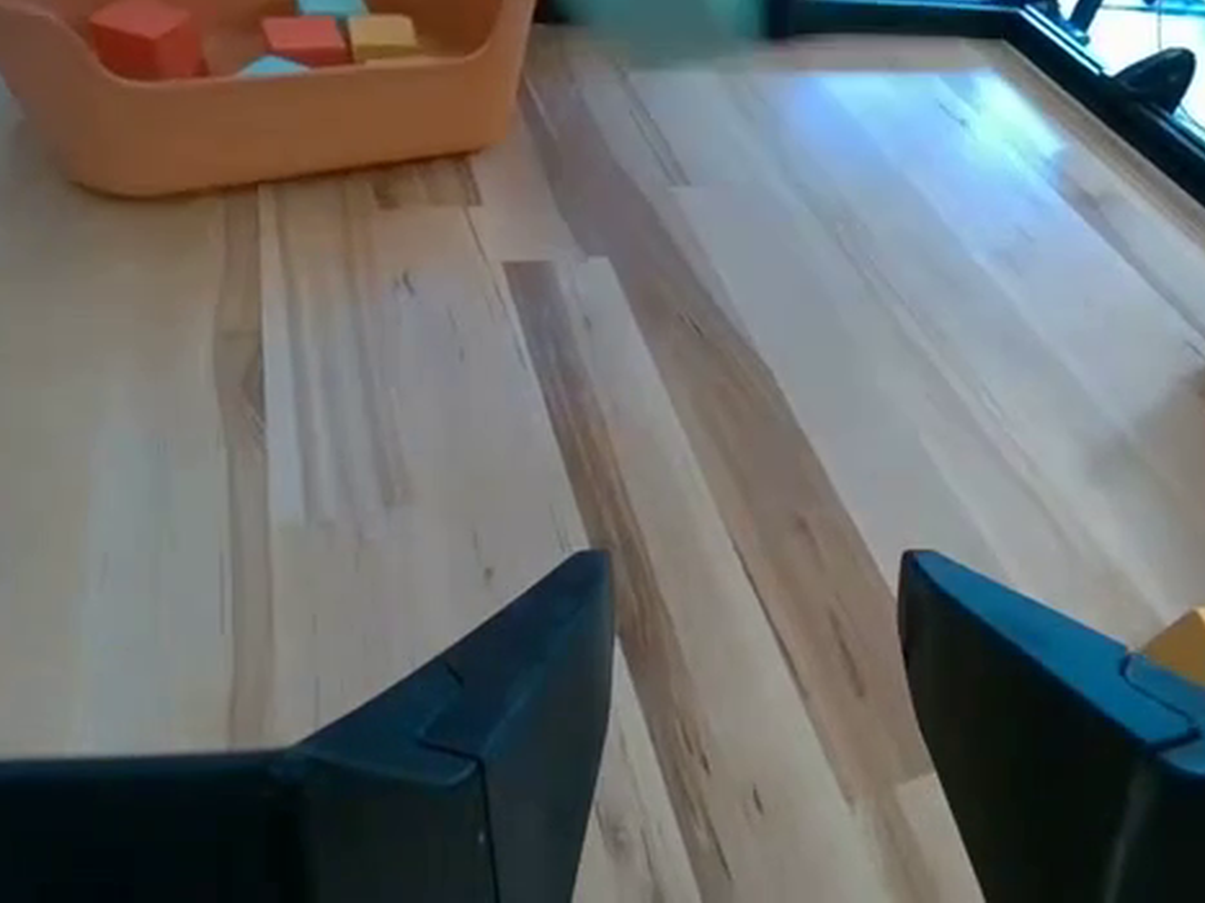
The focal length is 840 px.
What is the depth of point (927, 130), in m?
0.484
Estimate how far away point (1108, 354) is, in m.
0.369
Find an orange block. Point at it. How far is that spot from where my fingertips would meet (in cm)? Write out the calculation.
Where the fingertips would meet: at (768, 585), depth ≈ 10.9 cm
Orange block: at (305, 39), depth ≈ 36.4 cm
Forward = object depth - fingertip depth = 36.4 - 10.9 = 25.5 cm
Right of the fingertips ≈ -17.7 cm
Down from the fingertips ≈ -19.5 cm
Distance = √(forward² + right² + down²) = √(25.5² + (-17.7)² + (-19.5)²) = 36.7 cm
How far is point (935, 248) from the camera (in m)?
0.400
